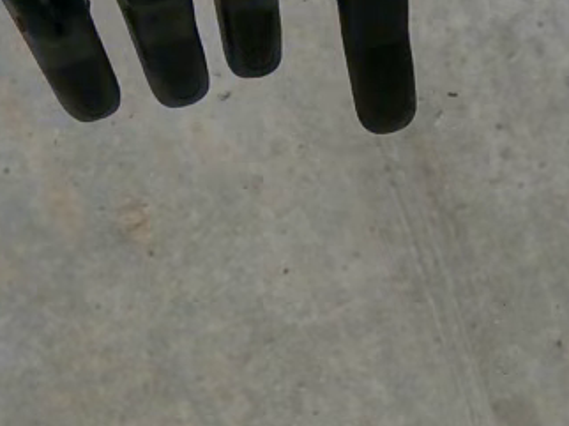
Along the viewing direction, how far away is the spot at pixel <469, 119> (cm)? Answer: About 67.7 centimeters.
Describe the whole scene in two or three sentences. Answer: Four black, round-tipped fingers reach in from the top edge of the view. Below them is a plain grey, concrete-like surface with small dark specks, a few brownish stains and some faint streaks on the right. No separate objects are resting on it.
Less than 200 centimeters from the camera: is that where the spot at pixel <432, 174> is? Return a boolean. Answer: true
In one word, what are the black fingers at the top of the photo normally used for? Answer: Grasping
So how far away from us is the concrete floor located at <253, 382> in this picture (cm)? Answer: 64.1 centimeters.
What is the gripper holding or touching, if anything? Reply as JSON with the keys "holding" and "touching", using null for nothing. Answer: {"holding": null, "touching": null}
